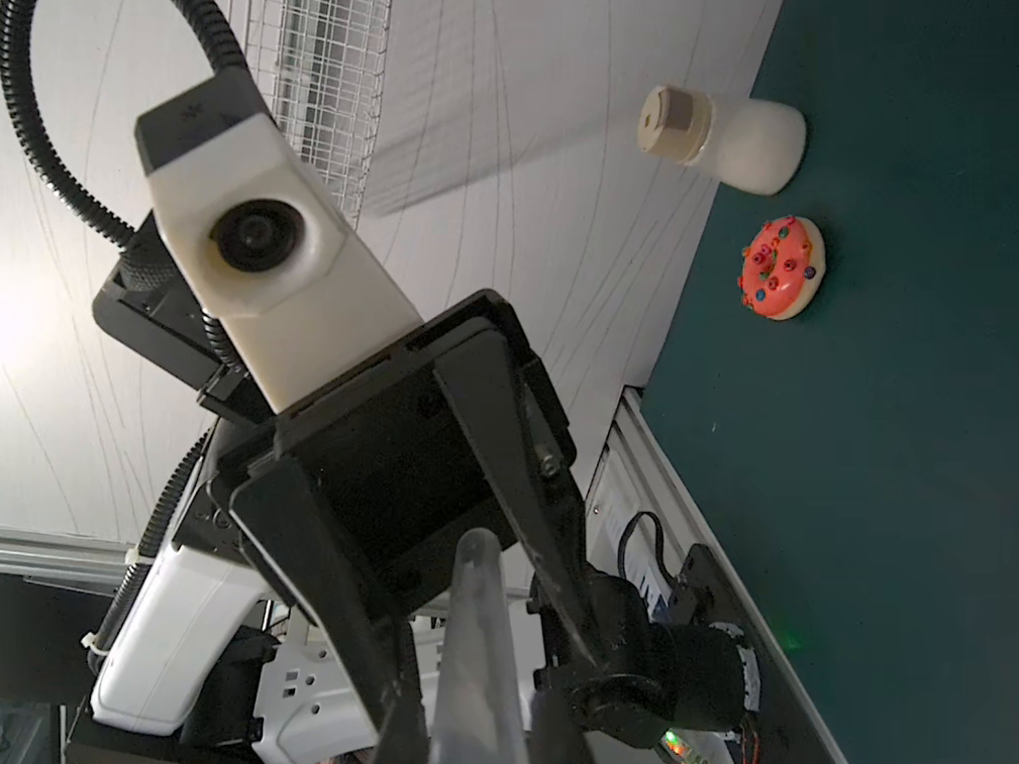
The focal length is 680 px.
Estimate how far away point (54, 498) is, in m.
0.726
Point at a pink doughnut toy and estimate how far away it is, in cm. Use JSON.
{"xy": [782, 277], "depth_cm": 46.1}
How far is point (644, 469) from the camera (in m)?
0.656
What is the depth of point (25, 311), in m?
0.640
